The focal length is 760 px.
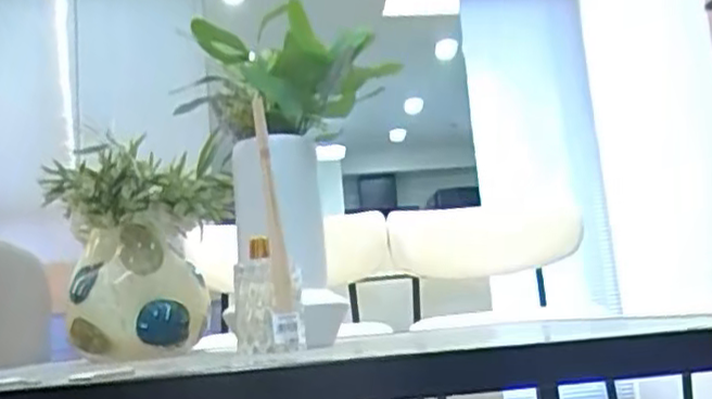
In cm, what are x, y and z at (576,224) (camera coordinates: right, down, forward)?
(65.6, 7.6, 224.3)

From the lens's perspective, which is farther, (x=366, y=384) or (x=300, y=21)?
(x=300, y=21)

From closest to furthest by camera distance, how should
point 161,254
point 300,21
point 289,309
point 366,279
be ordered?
point 289,309 → point 300,21 → point 161,254 → point 366,279

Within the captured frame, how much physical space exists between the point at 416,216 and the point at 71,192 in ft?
4.494

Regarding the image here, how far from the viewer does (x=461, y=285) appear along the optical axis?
225.1cm

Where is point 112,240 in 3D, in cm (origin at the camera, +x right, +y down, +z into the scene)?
(-29.8, 5.0, 92.5)

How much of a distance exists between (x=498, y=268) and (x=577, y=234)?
0.835ft

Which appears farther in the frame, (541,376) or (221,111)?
(221,111)

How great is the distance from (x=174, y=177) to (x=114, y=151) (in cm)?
7.8

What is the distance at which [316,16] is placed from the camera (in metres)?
0.812

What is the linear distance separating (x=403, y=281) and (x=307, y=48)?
160.3 cm

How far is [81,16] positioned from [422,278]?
153.1 centimetres

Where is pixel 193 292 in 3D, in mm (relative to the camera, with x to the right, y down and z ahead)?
(-209, 120, 973)

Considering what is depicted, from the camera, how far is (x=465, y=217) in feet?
7.609

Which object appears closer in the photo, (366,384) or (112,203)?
(366,384)

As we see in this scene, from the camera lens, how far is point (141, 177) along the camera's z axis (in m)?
0.910

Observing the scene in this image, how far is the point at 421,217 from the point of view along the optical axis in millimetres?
2215

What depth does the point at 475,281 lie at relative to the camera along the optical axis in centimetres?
225.8

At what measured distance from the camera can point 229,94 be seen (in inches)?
32.36

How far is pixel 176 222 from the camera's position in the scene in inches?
36.08

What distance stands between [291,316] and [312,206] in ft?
0.680

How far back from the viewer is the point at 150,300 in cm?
88.8

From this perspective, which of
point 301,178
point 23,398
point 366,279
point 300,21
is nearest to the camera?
point 23,398
